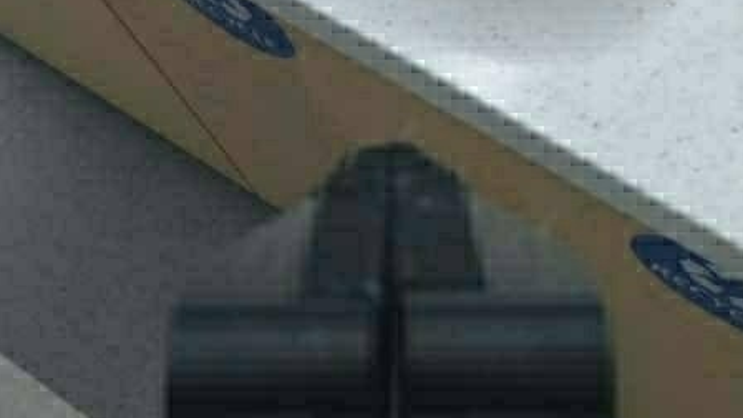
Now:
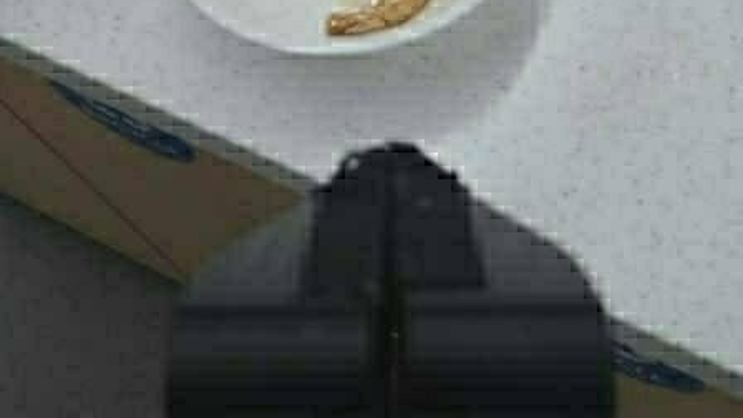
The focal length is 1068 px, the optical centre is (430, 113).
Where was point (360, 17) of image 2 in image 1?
out of view
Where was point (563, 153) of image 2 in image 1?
[735, 84]
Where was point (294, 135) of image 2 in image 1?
[432, 35]
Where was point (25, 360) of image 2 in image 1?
[73, 244]
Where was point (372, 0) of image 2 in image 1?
out of view
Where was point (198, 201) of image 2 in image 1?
[283, 100]
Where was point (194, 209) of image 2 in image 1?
[276, 109]
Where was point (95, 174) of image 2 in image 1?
[171, 63]
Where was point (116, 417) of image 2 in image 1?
[160, 310]
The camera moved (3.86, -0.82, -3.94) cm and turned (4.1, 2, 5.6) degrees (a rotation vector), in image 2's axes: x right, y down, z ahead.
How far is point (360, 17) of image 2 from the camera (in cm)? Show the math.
Same point in image 1: out of view, so can't triangulate
Depth ≈ 41.4 cm
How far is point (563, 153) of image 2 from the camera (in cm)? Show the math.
Same point in image 1: (735, 84)
Lens distortion: small
With the camera's turn undone = (735, 84) rotated by (-4.1, -2, -5.6) degrees = (694, 133)
Shift in x = 694 − 563 = 131 px
Pixels from centre = 694 − 430 = 264 px
Depth = (focal length × move right − pixels from centre × move ahead) / shift = (1068 × 3.86 − 264 × (-3.94)) / 131 = (4122.48 − (-1040.16)) / 131 = 5162.64 / 131 = 39.4 cm
